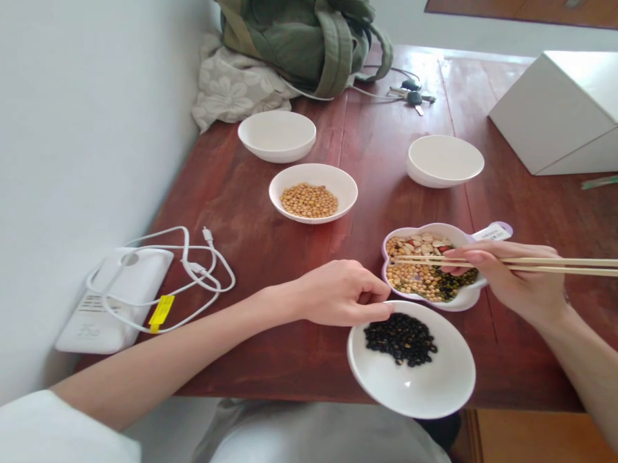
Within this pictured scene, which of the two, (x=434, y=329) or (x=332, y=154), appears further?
(x=332, y=154)

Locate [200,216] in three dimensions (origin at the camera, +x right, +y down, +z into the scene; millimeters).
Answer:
(-160, -30, 354)

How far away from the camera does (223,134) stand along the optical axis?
429 millimetres

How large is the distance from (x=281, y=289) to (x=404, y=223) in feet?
0.72

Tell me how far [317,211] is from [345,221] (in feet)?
0.15

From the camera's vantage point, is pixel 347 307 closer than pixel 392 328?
Yes

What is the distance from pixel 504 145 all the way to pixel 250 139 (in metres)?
0.47

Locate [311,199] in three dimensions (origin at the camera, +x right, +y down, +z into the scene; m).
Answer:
(0.005, -0.064, 0.335)

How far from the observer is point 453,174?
0.984 ft

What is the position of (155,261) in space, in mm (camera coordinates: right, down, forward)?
(-187, 50, 299)

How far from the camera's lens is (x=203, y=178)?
1.273 feet

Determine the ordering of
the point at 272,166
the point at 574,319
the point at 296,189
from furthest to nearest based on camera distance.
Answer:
the point at 272,166
the point at 296,189
the point at 574,319

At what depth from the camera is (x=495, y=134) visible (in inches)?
15.74

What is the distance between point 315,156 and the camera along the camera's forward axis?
39.8 centimetres

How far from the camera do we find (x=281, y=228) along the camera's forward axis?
13.11 inches

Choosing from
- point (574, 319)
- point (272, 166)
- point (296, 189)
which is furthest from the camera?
point (272, 166)

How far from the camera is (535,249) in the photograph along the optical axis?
18.1 centimetres

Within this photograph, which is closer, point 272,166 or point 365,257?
point 365,257

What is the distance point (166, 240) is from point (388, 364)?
0.35 m

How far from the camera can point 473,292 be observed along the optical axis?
0.797ft

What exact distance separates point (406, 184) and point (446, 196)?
0.07m

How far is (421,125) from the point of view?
0.42 m

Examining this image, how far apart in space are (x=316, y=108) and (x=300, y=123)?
0.16m
